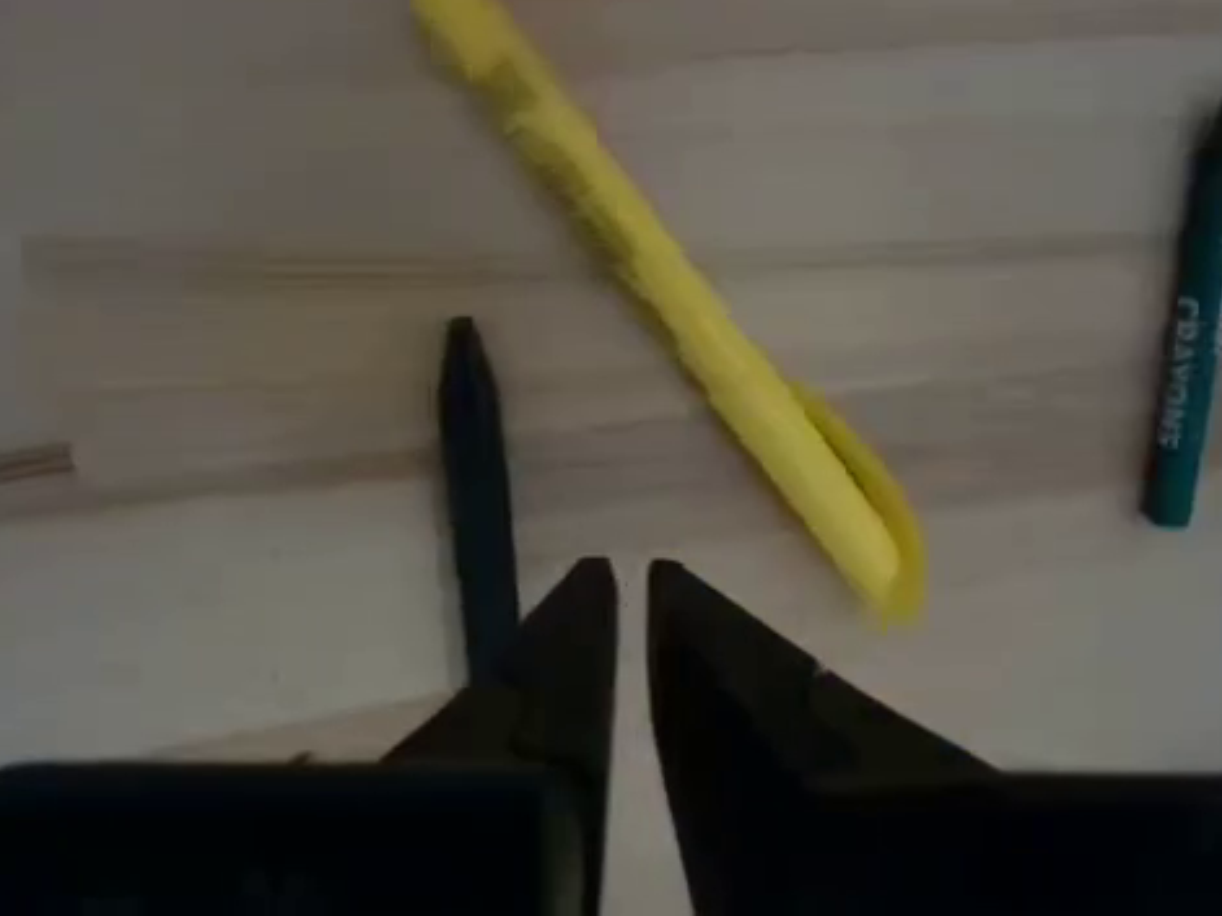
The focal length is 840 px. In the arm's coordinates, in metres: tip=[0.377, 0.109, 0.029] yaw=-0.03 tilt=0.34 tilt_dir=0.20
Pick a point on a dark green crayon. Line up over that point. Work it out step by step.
Dark green crayon: pixel (1192, 310)
Spot straight below the gripper: (548, 510)
Gap right in the image ≈ 0.132 m
Gap up in the image ≈ 0.031 m
Image right, in the arm's axes = (cos(yaw), sin(yaw)) = (cos(-0.03), sin(-0.03)) = (1.000, -0.030)
Image up, in the arm's axes = (-sin(yaw), cos(yaw)) = (0.030, 1.000)
Move = gap right × image right + gap up × image up = 0.132 × (1.000, -0.030) + 0.031 × (0.030, 1.000) = (0.133, 0.027) m
New position = tip + move = (0.377, 0.109) + (0.133, 0.027) = (0.510, 0.136) m
Length of the move = √(0.133² + 0.027²) = 0.136 m
Lined up before the move (within 0.02 m)? 0.136 ≥ 0.02, so no
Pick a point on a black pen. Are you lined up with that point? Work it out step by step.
Black pen: pixel (478, 489)
Spot straight below the gripper: (548, 510)
Gap right in the image ≈ -0.012 m
Gap up in the image ≈ 0.006 m
Image right, in the arm's axes = (cos(yaw), sin(yaw)) = (cos(-0.03), sin(-0.03)) = (1.000, -0.030)
Image up, in the arm's axes = (-sin(yaw), cos(yaw)) = (0.030, 1.000)
Move = gap right × image right + gap up × image up = -0.012 × (1.000, -0.030) + 0.006 × (0.030, 1.000) = (-0.012, 0.006) m
New position = tip + move = (0.377, 0.109) + (-0.012, 0.006) = (0.365, 0.115) m
Length of the move = √((-0.012)² + 0.006²) = 0.013 m
Lined up (within 0.02 m)? 0.013 < 0.02, so yes
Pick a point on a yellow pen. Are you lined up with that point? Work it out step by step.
Yellow pen: pixel (701, 328)
Spot straight below the gripper: (548, 510)
Gap right in the image ≈ 0.023 m
Gap up in the image ≈ 0.031 m
Image right, in the arm's axes = (cos(yaw), sin(yaw)) = (cos(-0.03), sin(-0.03)) = (1.000, -0.030)
Image up, in the arm's axes = (-sin(yaw), cos(yaw)) = (0.030, 1.000)
Move = gap right × image right + gap up × image up = 0.023 × (1.000, -0.030) + 0.031 × (0.030, 1.000) = (0.024, 0.030) m
New position = tip + move = (0.377, 0.109) + (0.024, 0.030) = (0.401, 0.139) m
Length of the move = √(0.024² + 0.030²) = 0.038 m
Lined up (within 0.02 m)? 0.038 ≥ 0.02, so no
